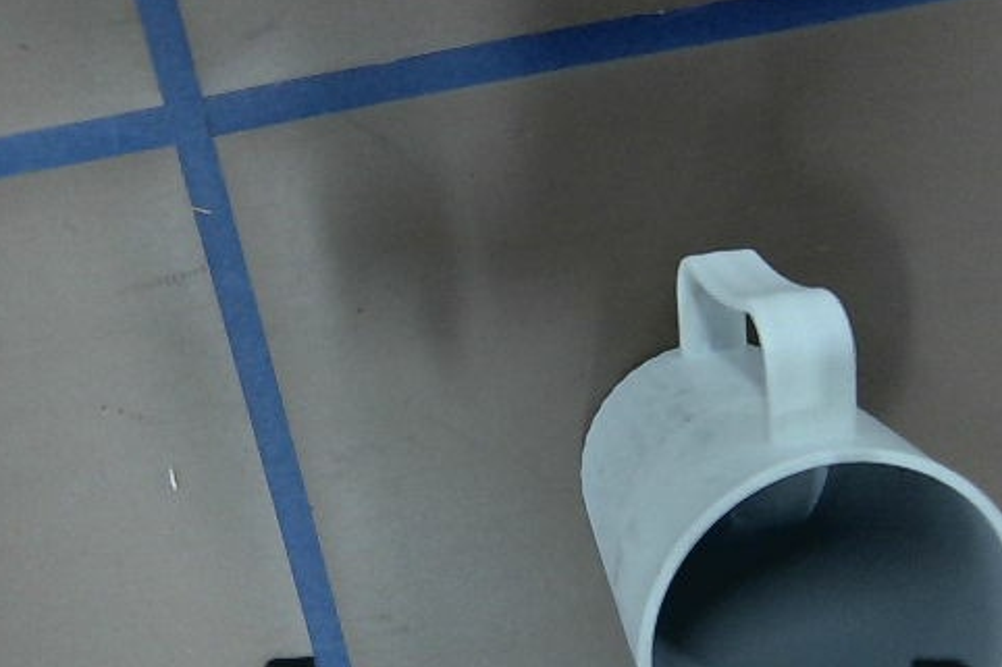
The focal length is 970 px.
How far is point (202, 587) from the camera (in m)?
0.29
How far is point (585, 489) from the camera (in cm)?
27.6
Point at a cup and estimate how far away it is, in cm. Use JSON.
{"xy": [790, 555], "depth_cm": 28.7}
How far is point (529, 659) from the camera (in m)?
0.31
